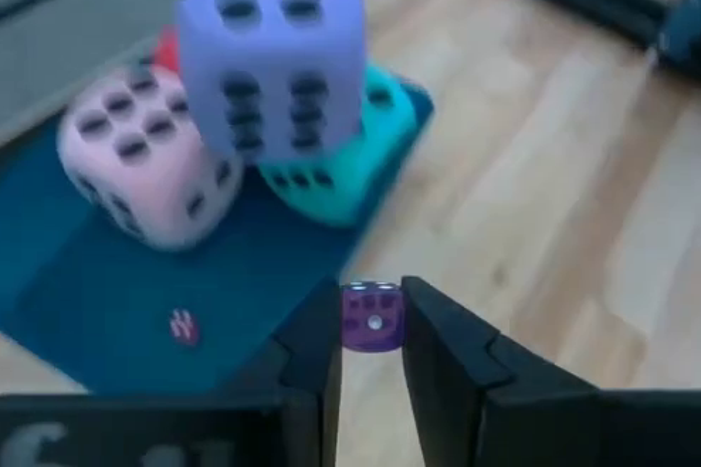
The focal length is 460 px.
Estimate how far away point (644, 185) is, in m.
0.373
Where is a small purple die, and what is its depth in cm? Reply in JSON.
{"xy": [373, 298], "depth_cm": 9.9}
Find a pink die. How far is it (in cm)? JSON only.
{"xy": [144, 169], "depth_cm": 23.9}
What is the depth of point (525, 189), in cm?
36.0
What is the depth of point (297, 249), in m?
0.311
